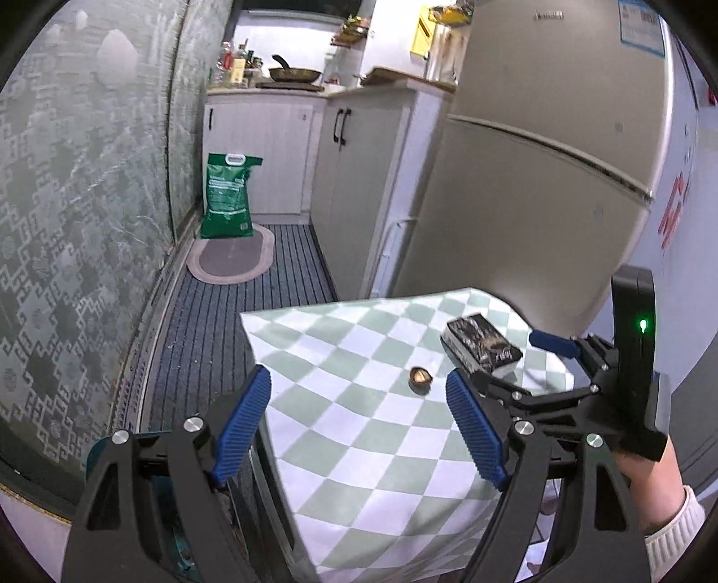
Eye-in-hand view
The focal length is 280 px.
**does point (416, 165) sit further than 0.3 meters away from the lens
Return a boolean.**
True

**Along the camera's viewing axis, how much farther is point (496, 101) than point (449, 342)? Tell me briefly.**
Roughly 0.049 meters farther from the camera.

**If I'm looking through this camera, how far away is point (487, 384)? Tell me briefly.**
It's roughly 0.172 meters from the lens.

